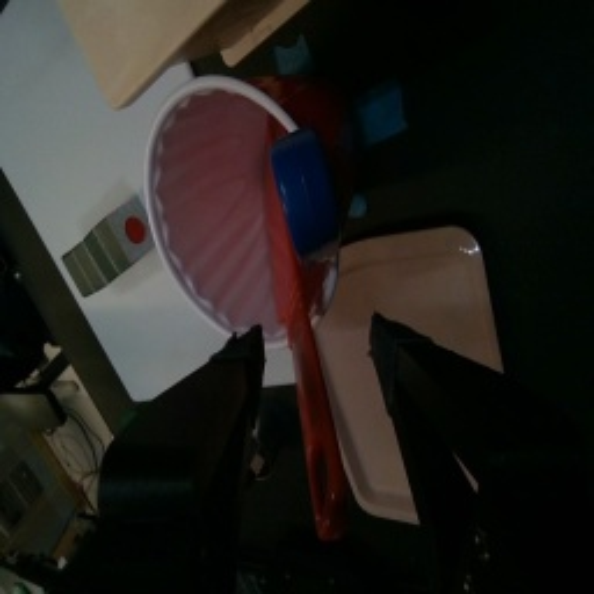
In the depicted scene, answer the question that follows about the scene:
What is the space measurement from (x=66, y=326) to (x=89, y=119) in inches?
10.43

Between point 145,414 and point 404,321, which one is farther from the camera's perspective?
point 404,321

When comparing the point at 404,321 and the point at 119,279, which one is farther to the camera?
the point at 119,279

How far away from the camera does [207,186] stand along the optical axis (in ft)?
0.646

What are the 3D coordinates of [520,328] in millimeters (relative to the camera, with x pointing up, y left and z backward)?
(-15, -149, -242)

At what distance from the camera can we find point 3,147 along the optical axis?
0.389 metres

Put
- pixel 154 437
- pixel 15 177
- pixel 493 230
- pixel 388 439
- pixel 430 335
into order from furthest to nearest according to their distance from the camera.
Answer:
1. pixel 15 177
2. pixel 388 439
3. pixel 430 335
4. pixel 493 230
5. pixel 154 437

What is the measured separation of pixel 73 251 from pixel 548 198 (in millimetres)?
399

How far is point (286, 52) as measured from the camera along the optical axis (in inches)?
9.06

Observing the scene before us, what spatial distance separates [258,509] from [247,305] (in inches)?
14.15

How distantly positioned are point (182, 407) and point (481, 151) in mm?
200

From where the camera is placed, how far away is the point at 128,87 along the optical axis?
0.149 meters

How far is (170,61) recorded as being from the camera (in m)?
0.141

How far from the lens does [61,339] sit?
0.520m

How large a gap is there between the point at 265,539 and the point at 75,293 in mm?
357

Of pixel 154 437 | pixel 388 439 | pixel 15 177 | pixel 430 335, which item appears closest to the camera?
pixel 154 437

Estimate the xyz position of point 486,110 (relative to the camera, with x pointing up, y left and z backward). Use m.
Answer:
(0.078, -0.104, -0.200)

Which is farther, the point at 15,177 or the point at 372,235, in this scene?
the point at 15,177

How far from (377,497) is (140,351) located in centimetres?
30.4

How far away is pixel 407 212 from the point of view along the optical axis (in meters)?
0.241

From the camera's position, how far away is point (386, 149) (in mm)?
230

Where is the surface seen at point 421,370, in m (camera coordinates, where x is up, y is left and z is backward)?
(-0.015, -0.033, -0.098)

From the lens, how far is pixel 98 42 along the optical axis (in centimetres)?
14.7
